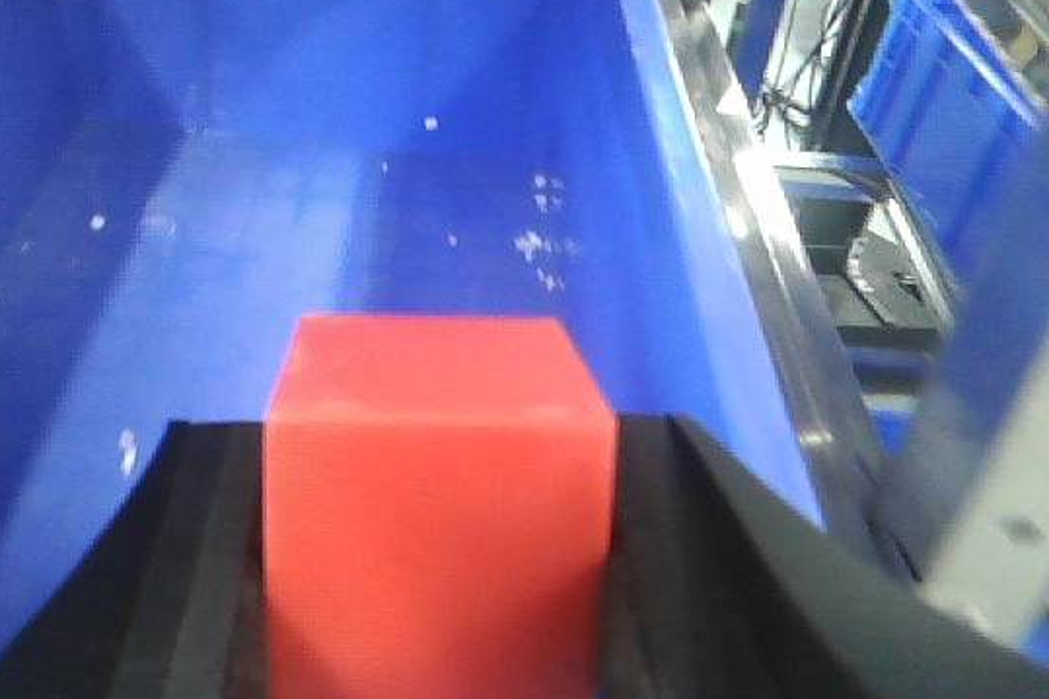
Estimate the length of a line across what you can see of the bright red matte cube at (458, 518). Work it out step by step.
Physical size ≈ 3.4 cm
Endpoints: (263, 518), (612, 518)
Apparent size = 612 - 263 = 349 px
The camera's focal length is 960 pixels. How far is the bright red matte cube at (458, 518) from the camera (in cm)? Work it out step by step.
Distance from the camera = focal length · physical size / apparent size = 960 · 3.4 / 349 = 9.4 cm
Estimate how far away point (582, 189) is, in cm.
53.8
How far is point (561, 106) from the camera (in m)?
0.589
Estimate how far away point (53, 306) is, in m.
0.506
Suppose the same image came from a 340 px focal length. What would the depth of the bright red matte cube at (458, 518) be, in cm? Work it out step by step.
Distance from the camera = focal length · physical size / apparent size = 340 · 3.4 / 349 = 3.3 cm
